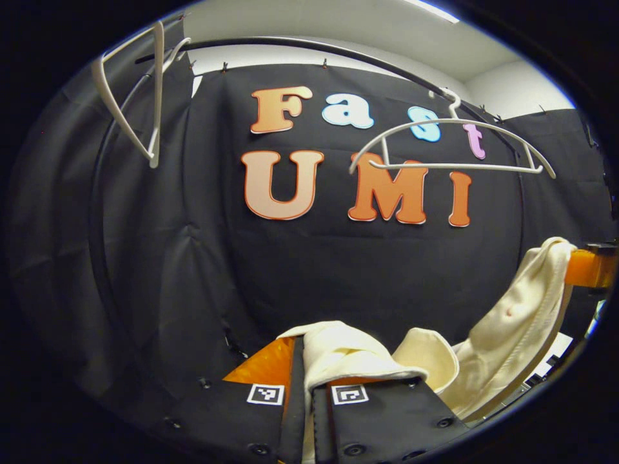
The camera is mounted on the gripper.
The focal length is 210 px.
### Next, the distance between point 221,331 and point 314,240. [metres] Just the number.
0.628

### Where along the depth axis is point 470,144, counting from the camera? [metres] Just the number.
0.692

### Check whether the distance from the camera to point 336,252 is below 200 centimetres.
Yep

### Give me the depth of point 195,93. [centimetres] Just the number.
70.4

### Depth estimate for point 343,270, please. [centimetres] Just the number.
75.1

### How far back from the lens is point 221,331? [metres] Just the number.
0.763

